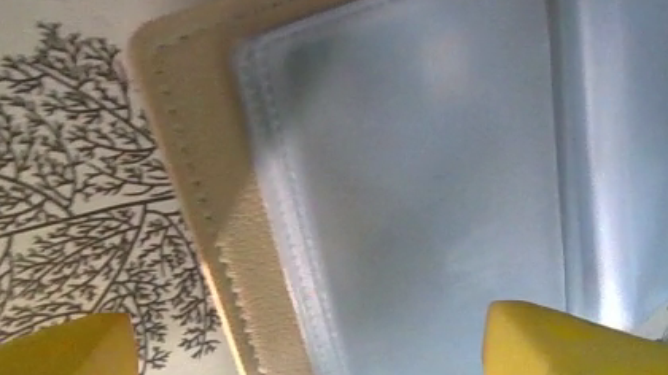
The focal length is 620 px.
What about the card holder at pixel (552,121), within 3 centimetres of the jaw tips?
No.
